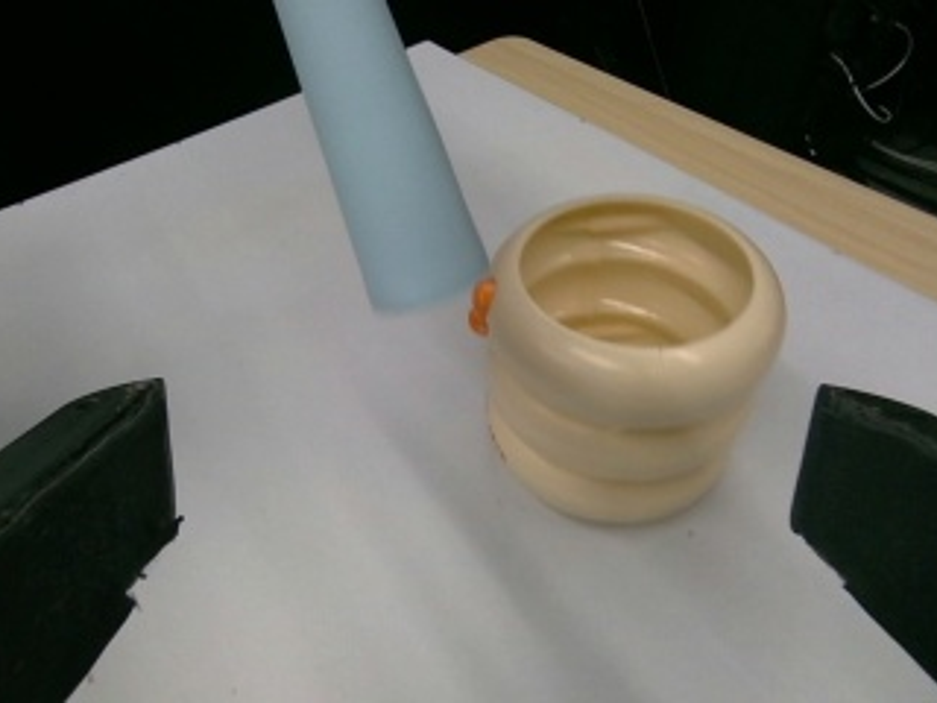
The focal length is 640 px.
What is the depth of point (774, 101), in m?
1.238
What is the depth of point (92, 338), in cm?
36.8
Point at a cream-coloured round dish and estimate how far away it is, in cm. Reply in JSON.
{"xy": [636, 314], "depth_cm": 27.7}
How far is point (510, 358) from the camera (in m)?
0.215
